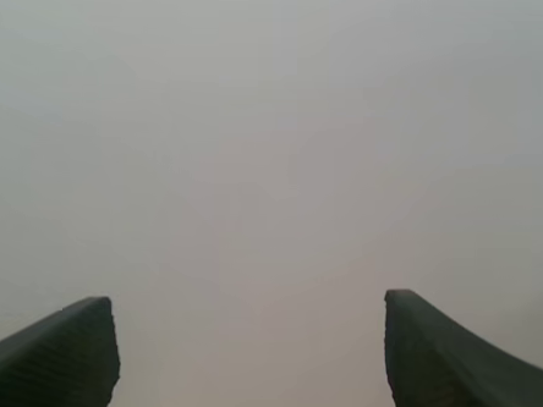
<question>Which object lies further away from the lens, point (245, 208) or point (526, 390)?</question>
<answer>point (245, 208)</answer>
<question>Tell me which of point (491, 356) and point (96, 257) sits nearer to the lens.</question>
<answer>point (491, 356)</answer>
<question>What's the depth to point (275, 115) (m)?</question>
<answer>about 0.425 meters</answer>
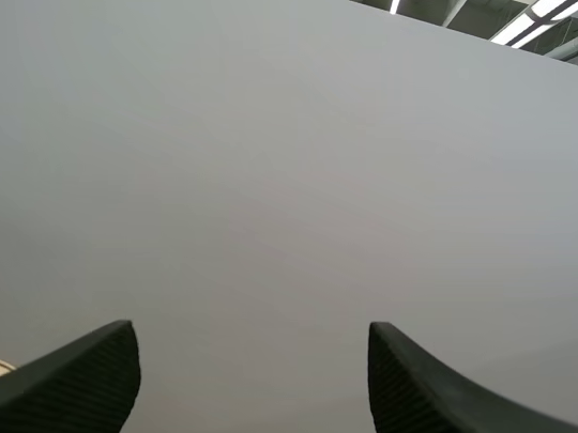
<question>What's the depth to point (275, 59) (m)?</question>
<answer>about 0.462 meters</answer>
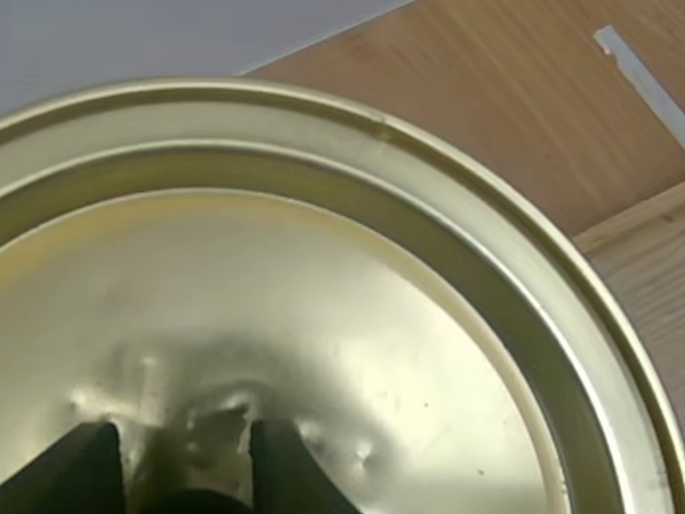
<question>What's the depth to point (466, 252) (m)?</question>
<answer>about 0.150 meters</answer>
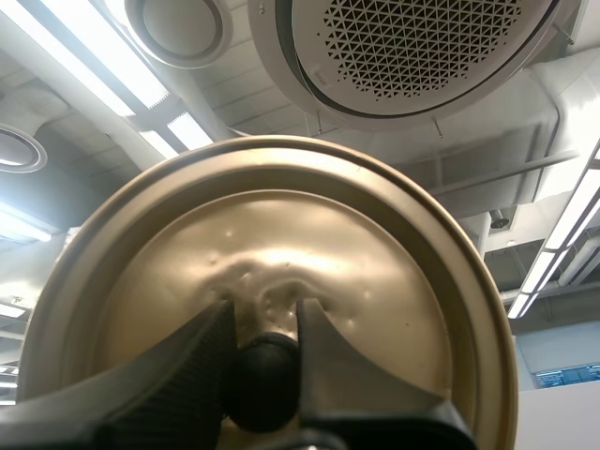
<question>What's the depth to point (340, 56) (m)?</question>
<answer>about 1.063 meters</answer>
